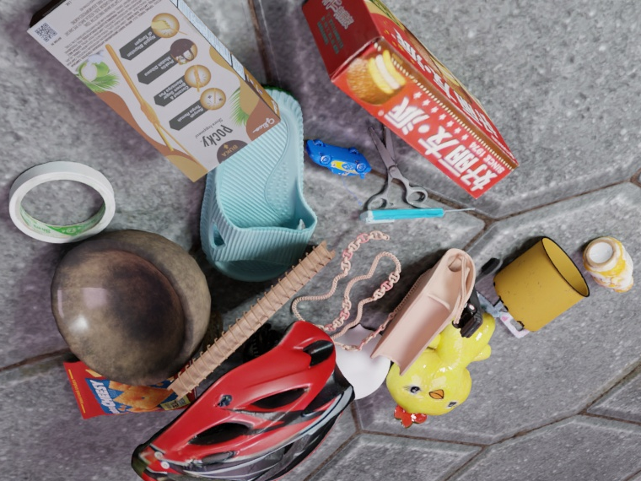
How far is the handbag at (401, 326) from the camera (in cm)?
99.6
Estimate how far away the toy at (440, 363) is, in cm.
113.1
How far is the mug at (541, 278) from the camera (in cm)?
106.8
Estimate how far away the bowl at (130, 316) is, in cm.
79.7
